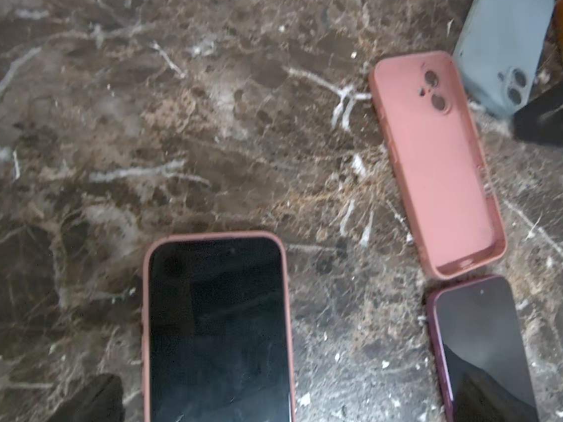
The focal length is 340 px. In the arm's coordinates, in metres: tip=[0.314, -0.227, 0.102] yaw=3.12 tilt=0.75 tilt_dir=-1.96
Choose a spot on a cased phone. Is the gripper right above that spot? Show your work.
Cased phone: at (221, 359)
Spot straight below the gripper: (229, 347)
Offset right in the picture ≈ -0.004 m
Offset up in the picture ≈ -0.005 m
Picture right, in the arm's axes = (cos(yaw), sin(yaw)) = (cos(3.12), sin(3.12)) = (-1.000, 0.022)
Picture up, in the arm's axes = (-sin(yaw), cos(yaw)) = (-0.022, -1.000)
Move = offset right × picture right + offset up × picture up = -0.004 × (-1.000, 0.022) + (-0.005) × (-0.022, -1.000) = (0.004, 0.005) m
Goal = tip + move = (0.314, -0.227) + (0.004, 0.005) = (0.318, -0.222) m
Length of the move = √(0.004² + 0.005²) = 0.006 m
Lined up (within 0.02 m)? 0.006 < 0.02, so yes
